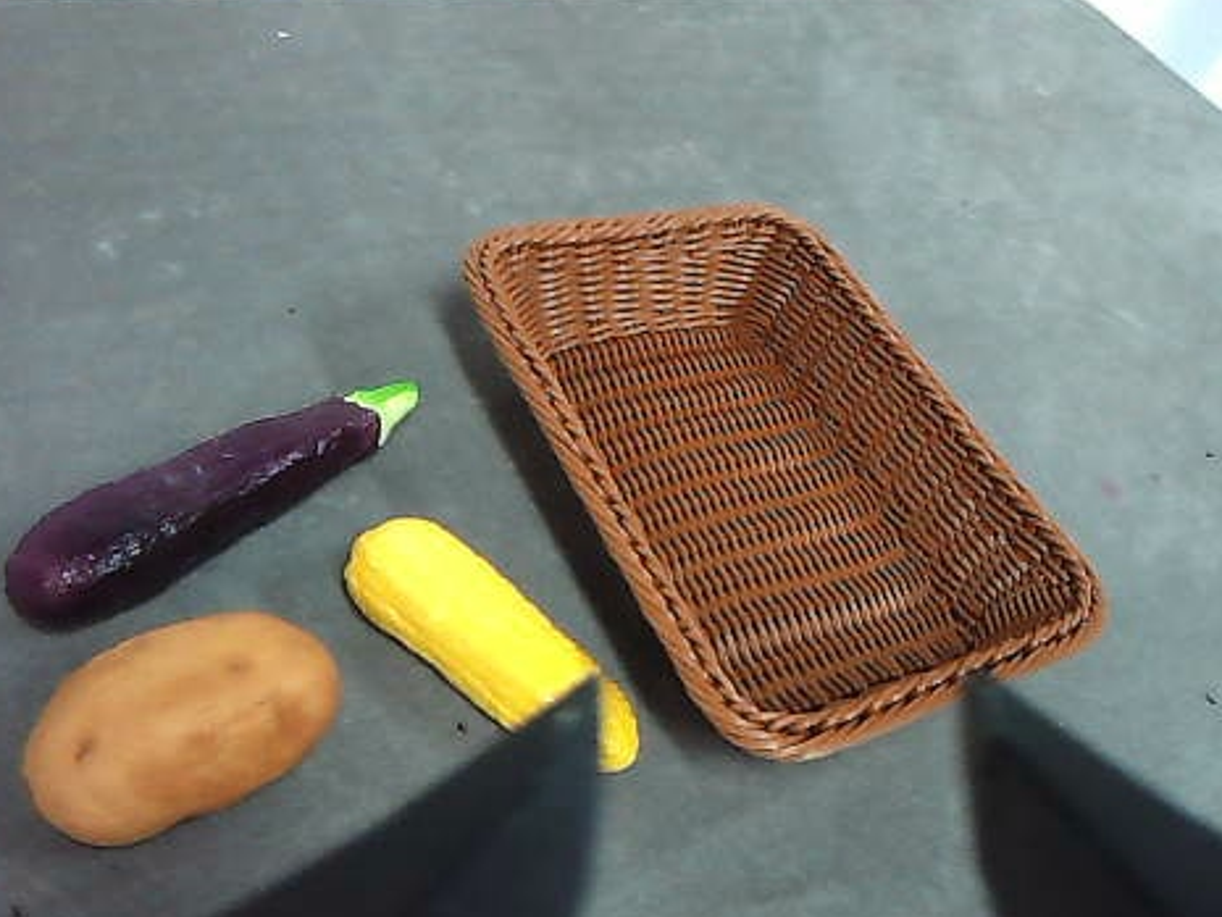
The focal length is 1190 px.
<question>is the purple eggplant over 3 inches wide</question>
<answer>Nope.</answer>
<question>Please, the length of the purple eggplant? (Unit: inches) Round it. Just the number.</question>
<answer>7</answer>
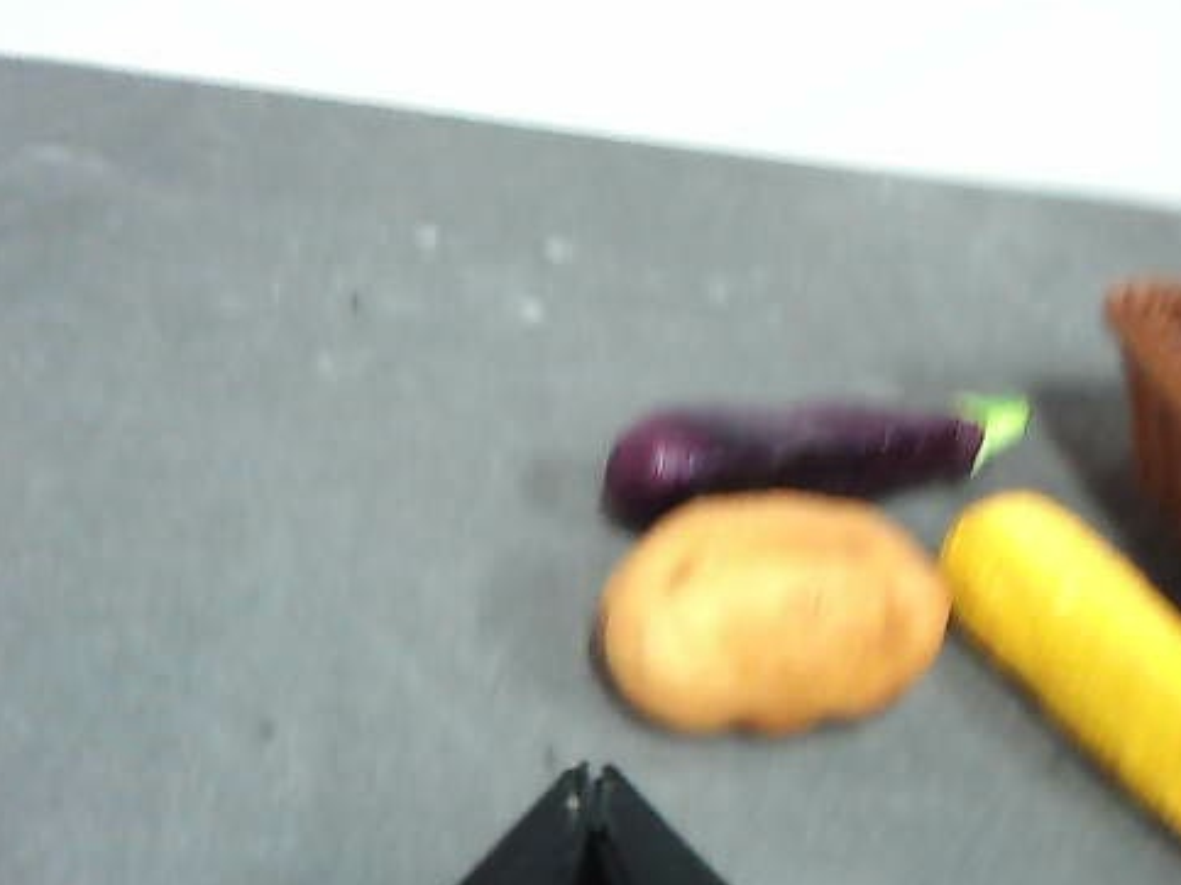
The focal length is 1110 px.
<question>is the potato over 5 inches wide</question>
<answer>Nope.</answer>
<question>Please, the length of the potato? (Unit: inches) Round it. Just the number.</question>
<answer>4</answer>
